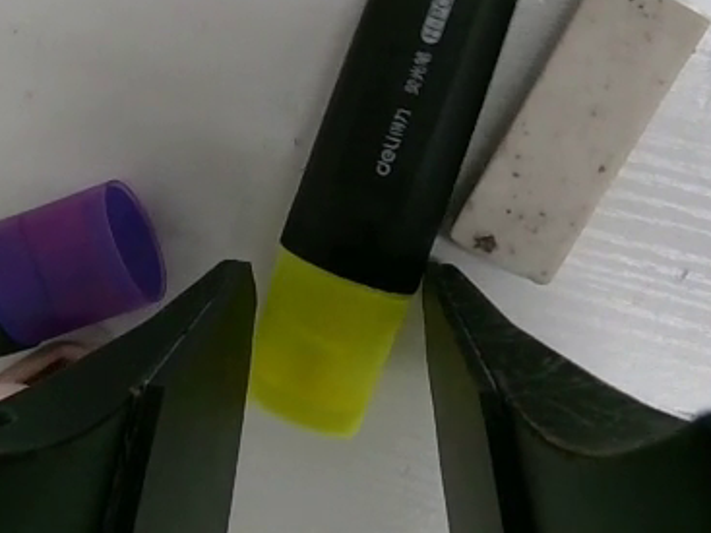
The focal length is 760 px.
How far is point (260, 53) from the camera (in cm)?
14.8
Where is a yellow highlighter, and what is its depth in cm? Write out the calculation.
Pixel: (367, 214)
Opposite edges: (322, 125), (457, 173)
Span in pixels = √((457 - 322)² + (173 - 125)²) = 143 px
Real span ≈ 2.6 cm
Distance = focal length · real span / span in pixels = 760 · 2.6 / 143 = 13.8 cm
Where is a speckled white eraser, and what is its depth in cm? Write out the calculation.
Pixel: (628, 39)
Opposite edges: (528, 101), (626, 156)
Span in pixels = √((626 - 528)² + (156 - 101)²) = 112 px
Real span ≈ 1.9 cm
Distance = focal length · real span / span in pixels = 760 · 1.9 / 112 = 12.9 cm
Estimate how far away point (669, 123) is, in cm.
13.7
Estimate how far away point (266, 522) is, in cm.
16.8
